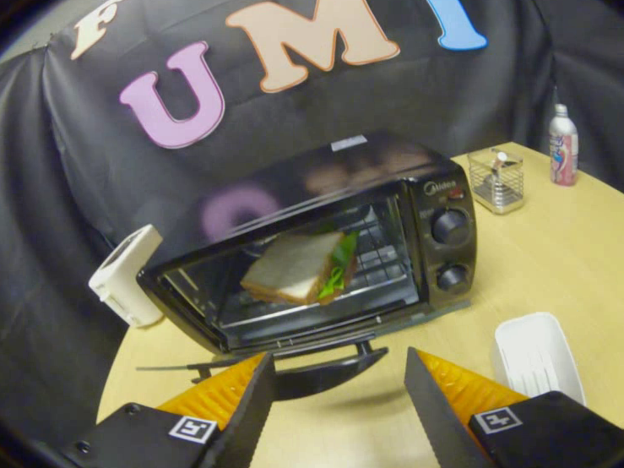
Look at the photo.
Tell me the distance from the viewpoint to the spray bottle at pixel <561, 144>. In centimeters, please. Approx. 35.1 cm.
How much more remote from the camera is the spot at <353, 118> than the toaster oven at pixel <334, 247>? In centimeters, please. Approx. 32.6 cm.
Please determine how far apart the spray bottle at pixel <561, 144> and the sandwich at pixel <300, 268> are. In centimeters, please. Approx. 56.6 cm.
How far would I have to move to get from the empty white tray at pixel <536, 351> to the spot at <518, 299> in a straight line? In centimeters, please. Approx. 8.9 cm.
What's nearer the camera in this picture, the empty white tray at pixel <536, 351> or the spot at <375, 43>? The empty white tray at pixel <536, 351>.
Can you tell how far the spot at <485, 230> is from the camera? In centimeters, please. Approx. 39.6 cm.
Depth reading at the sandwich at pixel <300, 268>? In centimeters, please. Approx. 29.9 cm.
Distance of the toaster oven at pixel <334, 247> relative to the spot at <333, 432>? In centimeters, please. Approx. 23.5 cm.
